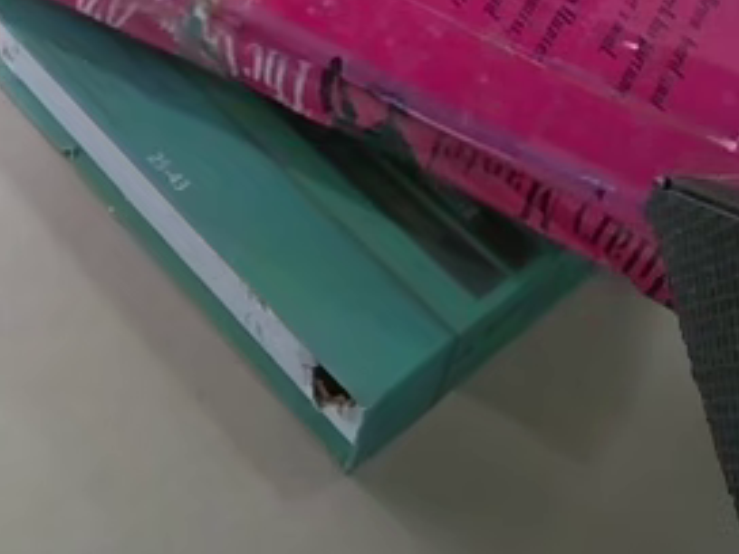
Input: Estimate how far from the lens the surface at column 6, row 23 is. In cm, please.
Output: 26.8cm
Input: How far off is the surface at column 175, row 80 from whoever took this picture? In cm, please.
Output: 26.2cm
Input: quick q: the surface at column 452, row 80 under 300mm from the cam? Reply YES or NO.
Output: YES
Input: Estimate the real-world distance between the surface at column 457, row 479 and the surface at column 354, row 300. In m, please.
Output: 0.048m
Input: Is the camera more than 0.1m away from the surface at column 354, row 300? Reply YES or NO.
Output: YES
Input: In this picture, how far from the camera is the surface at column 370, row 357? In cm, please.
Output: 22.8cm
